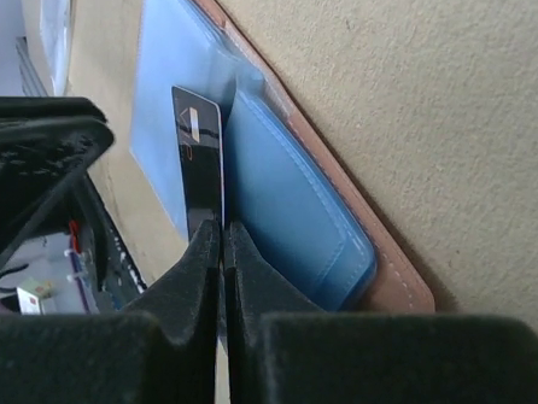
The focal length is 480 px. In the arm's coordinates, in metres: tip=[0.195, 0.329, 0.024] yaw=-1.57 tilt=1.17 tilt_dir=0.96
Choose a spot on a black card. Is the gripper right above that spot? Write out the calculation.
Black card: pixel (198, 154)
Spot straight below the gripper: (260, 220)
Gap right in the image: about -0.021 m
Gap up in the image: about 0.018 m
Image right, in the arm's axes = (cos(yaw), sin(yaw)) = (cos(-1.57), sin(-1.57)) = (0.001, -1.000)
Image up, in the arm's axes = (-sin(yaw), cos(yaw)) = (1.000, 0.001)
Move = gap right * image right + gap up * image up = -0.021 * (0.001, -1.000) + 0.018 * (1.000, 0.001) = (0.018, 0.021) m
Goal = tip + move = (0.195, 0.329) + (0.018, 0.021) = (0.213, 0.350) m
Distance to move = sqrt(0.018^2 + 0.021^2) = 0.028 m
Lined up (within 0.02 m)? 0.028 >= 0.02, so no
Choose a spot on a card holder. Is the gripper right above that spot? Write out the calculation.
Card holder: pixel (303, 209)
Spot straight below the gripper: (260, 220)
Gap right in the image: about 0.031 m
Gap up in the image: about 0.017 m
Image right, in the arm's axes = (cos(yaw), sin(yaw)) = (cos(-1.57), sin(-1.57)) = (0.001, -1.000)
Image up, in the arm's axes = (-sin(yaw), cos(yaw)) = (1.000, 0.001)
Move = gap right * image right + gap up * image up = 0.031 * (0.001, -1.000) + 0.017 * (1.000, 0.001) = (0.017, -0.031) m
Goal = tip + move = (0.195, 0.329) + (0.017, -0.031) = (0.212, 0.298) m
Distance to move = sqrt(0.017^2 + (-0.031)^2) = 0.035 m
Lined up (within 0.02 m)? 0.035 >= 0.02, so no
